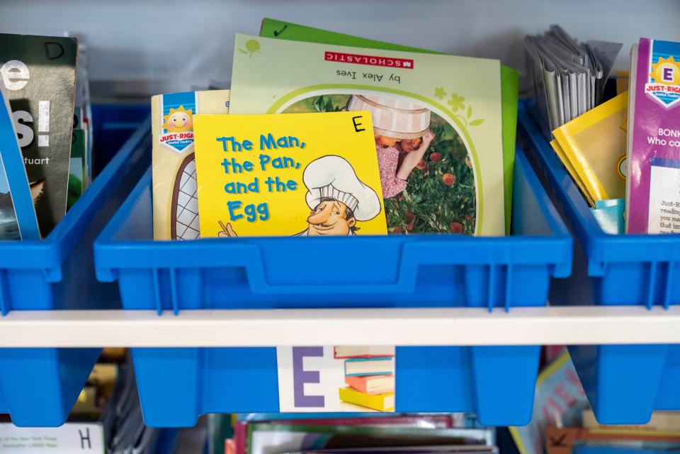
The front-to-back separation from the blue plastic bin at 321,289 back to the green picture book at 404,122 is 14 cm.
The front-to-back separation from point 309,324 back to the yellow book cover at 287,175 is 12 cm.
In the real scene, the blue plastic bin at 321,289 and the yellow book cover at 287,175 are separated by 13 cm, point to point.
